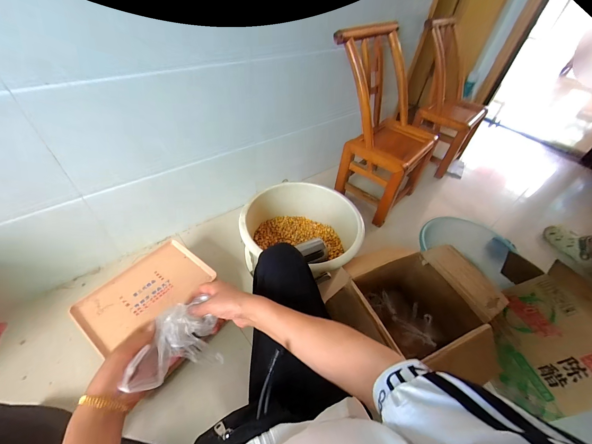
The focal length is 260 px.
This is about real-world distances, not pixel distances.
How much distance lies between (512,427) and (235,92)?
1032mm

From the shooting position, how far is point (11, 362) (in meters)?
0.717

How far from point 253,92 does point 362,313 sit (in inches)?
33.50

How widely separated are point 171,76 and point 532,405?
49.09 inches

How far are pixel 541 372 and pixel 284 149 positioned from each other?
1078mm

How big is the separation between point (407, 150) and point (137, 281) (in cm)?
109.0

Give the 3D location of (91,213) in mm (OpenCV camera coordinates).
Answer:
(-629, -25, 805)

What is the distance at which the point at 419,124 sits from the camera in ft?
4.570

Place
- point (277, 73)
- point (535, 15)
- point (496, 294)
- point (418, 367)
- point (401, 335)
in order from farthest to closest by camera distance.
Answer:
point (535, 15) > point (277, 73) > point (401, 335) > point (496, 294) > point (418, 367)

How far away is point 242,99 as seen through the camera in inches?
37.78

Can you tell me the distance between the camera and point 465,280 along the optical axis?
61.7 centimetres

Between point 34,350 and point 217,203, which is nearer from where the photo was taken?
point 34,350

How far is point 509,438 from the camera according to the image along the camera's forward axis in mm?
187

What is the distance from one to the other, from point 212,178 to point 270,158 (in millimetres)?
275

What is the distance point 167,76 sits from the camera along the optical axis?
763 mm

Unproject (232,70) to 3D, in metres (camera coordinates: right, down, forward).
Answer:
(-0.215, -0.516, 0.887)

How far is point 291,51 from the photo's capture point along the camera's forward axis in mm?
963

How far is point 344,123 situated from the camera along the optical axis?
1.189m

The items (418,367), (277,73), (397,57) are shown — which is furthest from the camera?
(397,57)

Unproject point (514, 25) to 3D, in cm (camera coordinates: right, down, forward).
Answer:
(136.2, -122.3, 161.9)

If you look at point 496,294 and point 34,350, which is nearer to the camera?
point 496,294

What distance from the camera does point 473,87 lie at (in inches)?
74.83

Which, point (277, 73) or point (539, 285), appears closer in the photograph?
point (539, 285)
